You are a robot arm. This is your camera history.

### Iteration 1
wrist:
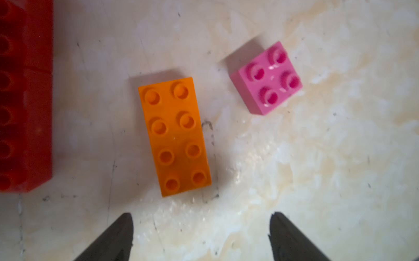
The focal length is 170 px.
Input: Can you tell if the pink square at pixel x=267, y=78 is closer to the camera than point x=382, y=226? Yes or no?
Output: yes
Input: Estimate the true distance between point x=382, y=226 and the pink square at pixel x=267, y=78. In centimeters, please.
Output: 16.8 centimetres
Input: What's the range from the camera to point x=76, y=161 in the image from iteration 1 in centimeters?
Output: 11.1 centimetres

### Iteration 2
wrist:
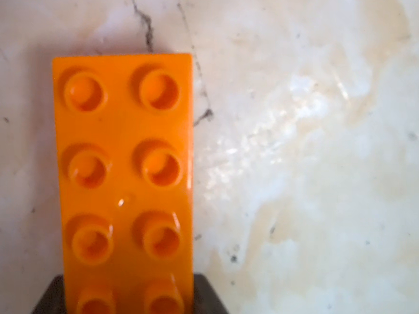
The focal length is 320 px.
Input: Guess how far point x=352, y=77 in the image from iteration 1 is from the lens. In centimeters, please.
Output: 14.1 centimetres
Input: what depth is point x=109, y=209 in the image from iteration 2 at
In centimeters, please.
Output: 7.8 centimetres
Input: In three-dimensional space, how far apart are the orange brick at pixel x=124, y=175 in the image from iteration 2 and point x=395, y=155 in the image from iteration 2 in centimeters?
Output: 8.3 centimetres
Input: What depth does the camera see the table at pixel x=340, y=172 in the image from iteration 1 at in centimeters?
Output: 15.0 centimetres
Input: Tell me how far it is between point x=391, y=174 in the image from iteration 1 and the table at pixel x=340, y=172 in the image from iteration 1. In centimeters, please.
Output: 5.0 centimetres
